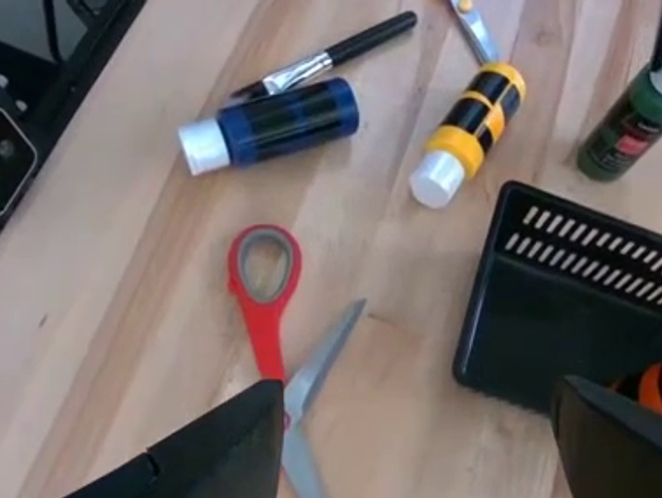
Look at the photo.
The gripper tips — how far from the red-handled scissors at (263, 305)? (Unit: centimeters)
Roughly 20.2 cm.
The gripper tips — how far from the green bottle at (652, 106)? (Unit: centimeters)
Roughly 26.6 cm.
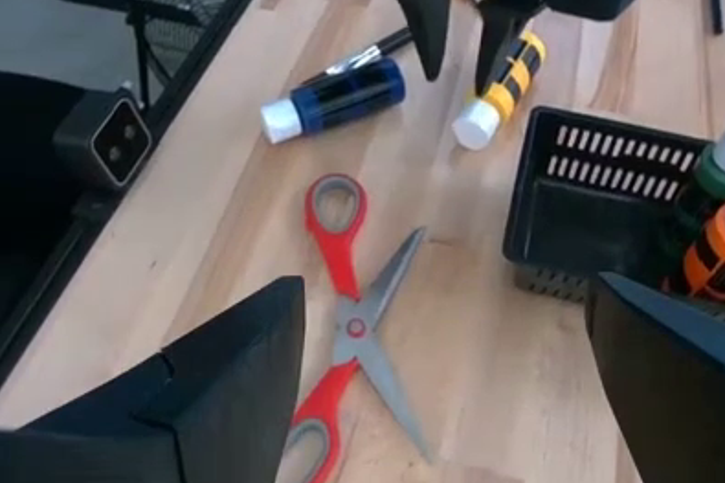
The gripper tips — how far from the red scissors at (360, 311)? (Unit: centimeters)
Roughly 23.3 cm.
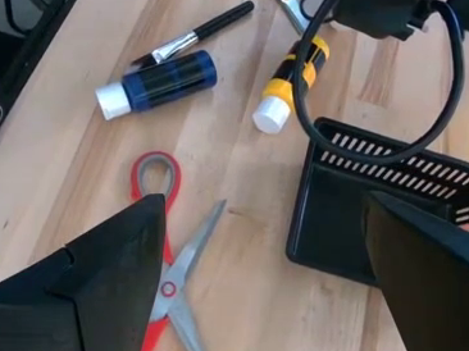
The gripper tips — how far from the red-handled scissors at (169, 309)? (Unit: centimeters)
Roughly 21.3 cm.
